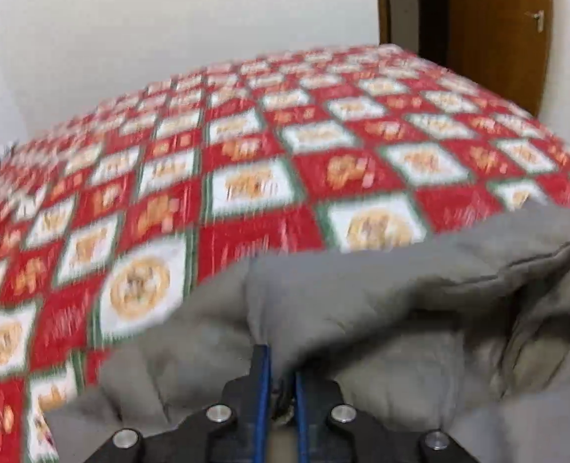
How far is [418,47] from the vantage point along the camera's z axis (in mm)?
3141

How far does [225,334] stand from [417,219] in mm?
189

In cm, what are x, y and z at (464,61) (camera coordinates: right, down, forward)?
(145.3, -147.2, 191.1)

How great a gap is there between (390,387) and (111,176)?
43.9 cm

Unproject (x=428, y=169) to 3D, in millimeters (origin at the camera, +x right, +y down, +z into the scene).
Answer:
(155, -72, 302)

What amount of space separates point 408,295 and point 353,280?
0.075 feet

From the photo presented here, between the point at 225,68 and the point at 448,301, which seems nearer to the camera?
the point at 448,301

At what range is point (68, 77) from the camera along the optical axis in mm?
1397

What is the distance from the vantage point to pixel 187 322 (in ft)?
0.475

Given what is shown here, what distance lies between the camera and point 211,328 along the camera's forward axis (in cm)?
13.7

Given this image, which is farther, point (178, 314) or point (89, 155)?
point (89, 155)

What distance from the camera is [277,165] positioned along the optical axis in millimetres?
324

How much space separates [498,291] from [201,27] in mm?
1960

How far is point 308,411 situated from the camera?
73 mm

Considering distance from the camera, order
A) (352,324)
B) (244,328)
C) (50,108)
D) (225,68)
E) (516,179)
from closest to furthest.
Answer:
(352,324), (244,328), (516,179), (225,68), (50,108)

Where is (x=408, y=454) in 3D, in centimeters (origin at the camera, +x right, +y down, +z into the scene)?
(3.1, 5.3, 5.5)

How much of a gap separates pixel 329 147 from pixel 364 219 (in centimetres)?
13.3

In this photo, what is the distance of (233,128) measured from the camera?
428 mm

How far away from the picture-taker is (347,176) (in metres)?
0.296

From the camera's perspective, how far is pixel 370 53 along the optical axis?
788 mm

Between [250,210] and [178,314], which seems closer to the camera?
[178,314]

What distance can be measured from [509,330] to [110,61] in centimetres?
210.7

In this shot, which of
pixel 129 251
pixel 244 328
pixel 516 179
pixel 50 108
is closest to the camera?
pixel 244 328
